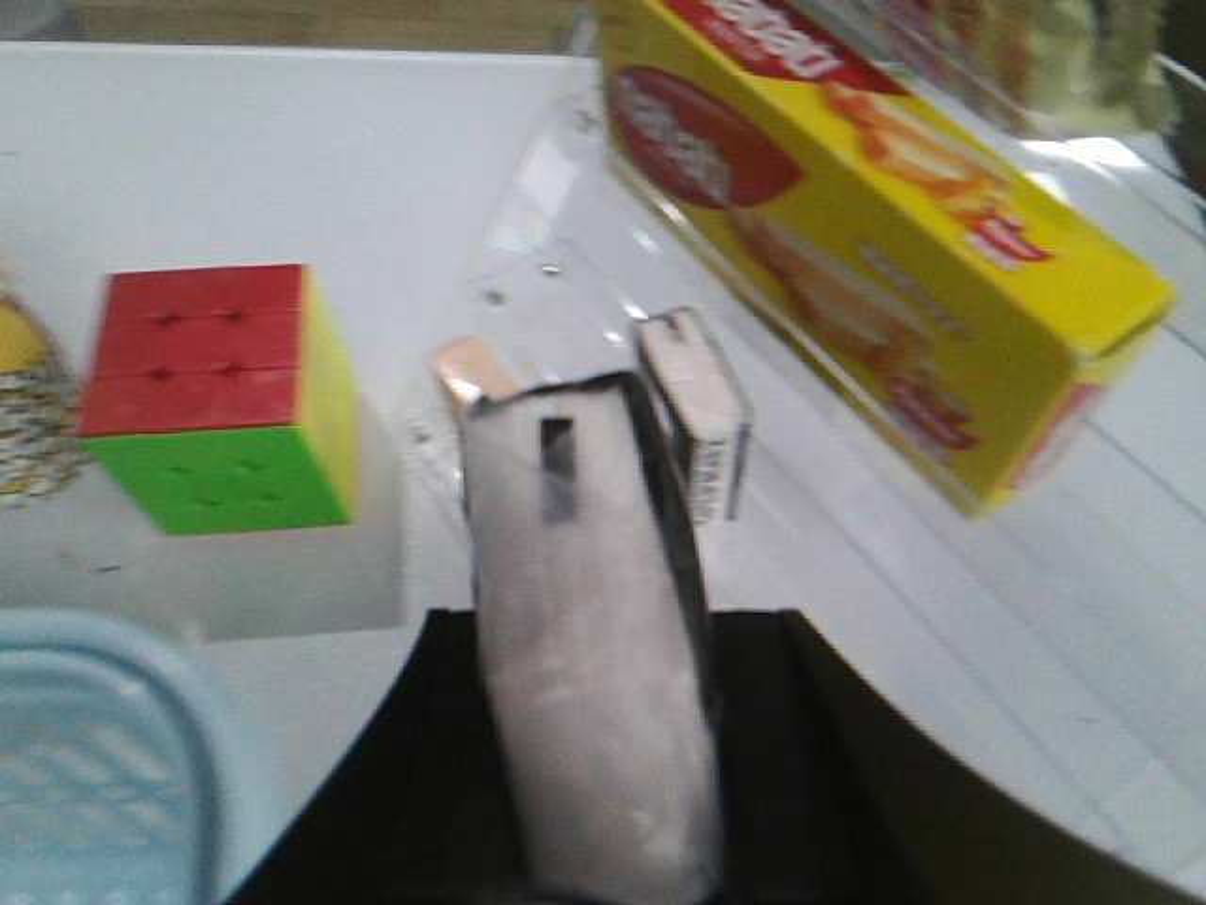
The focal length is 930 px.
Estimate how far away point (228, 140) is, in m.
0.609
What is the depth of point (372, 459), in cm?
47.7
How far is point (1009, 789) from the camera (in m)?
0.399
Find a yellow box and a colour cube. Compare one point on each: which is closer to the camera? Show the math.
Yellow box: pixel (973, 312), depth ≈ 25.5 cm
Colour cube: pixel (219, 413), depth ≈ 37.7 cm
Compare the depths: 25.5 < 37.7
Answer: yellow box
